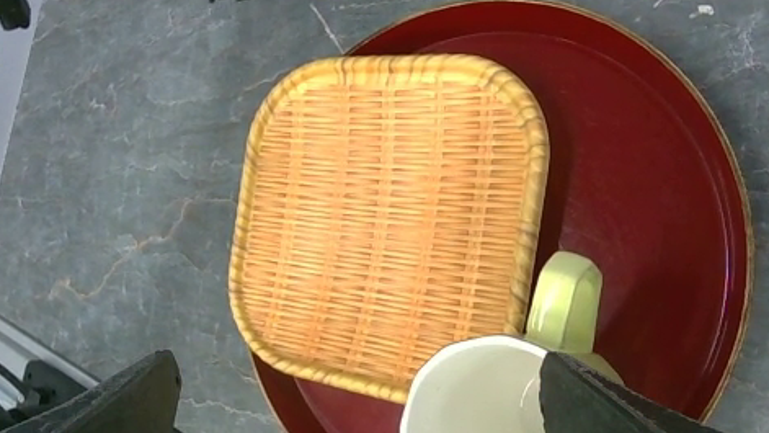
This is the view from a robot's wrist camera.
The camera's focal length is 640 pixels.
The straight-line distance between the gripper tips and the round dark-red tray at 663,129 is 25.3 centimeters.
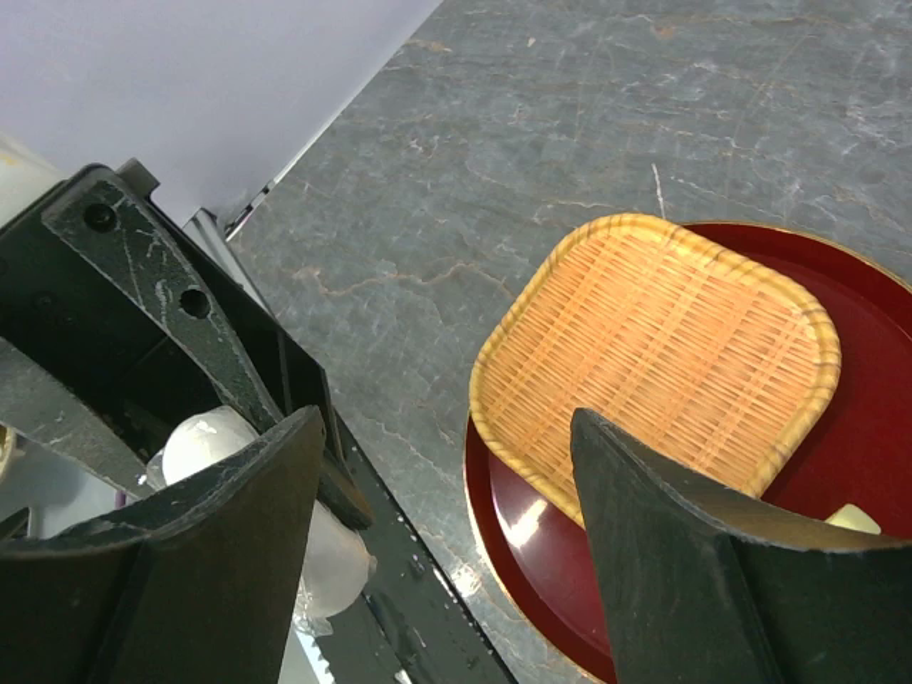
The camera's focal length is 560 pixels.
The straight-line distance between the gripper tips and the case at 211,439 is 6.4 centimeters.
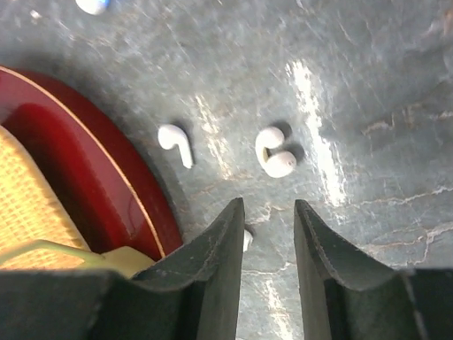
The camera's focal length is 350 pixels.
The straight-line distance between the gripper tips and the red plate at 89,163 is 19.5 centimeters.
